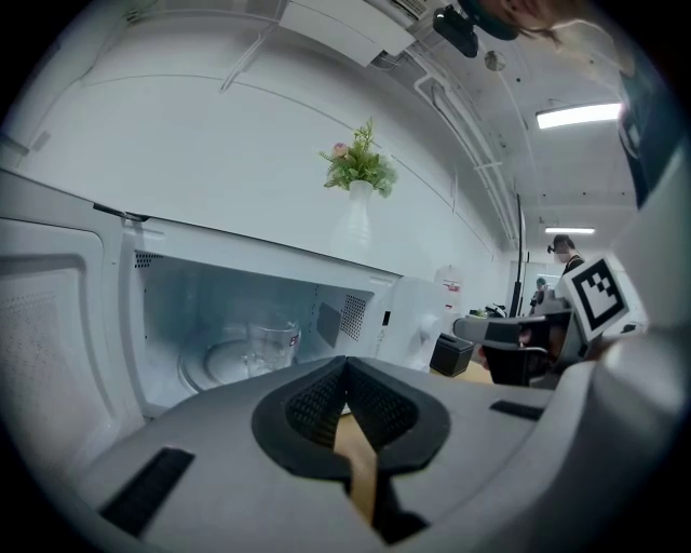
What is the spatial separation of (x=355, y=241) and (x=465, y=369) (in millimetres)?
573

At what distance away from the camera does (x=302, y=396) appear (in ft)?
0.212

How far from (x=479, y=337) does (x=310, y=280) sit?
0.608 feet

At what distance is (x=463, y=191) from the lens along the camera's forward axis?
2.071 m

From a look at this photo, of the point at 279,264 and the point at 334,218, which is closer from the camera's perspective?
the point at 279,264

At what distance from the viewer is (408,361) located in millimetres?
227

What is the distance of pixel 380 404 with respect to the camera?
7.1cm

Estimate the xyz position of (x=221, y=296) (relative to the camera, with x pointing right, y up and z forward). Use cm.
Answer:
(-29.4, -4.8, 33.8)

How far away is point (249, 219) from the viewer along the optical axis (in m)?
0.793

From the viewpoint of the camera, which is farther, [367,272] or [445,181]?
[445,181]

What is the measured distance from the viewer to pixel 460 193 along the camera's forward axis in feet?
6.591

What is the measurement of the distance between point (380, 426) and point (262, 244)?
169mm

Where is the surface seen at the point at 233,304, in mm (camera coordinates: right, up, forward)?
(-272, -67, 355)

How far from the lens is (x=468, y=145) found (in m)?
1.349

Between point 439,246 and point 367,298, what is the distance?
1.917m

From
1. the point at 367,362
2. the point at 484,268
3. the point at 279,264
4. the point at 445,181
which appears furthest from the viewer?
the point at 484,268

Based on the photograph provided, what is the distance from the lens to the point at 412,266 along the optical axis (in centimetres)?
151.5
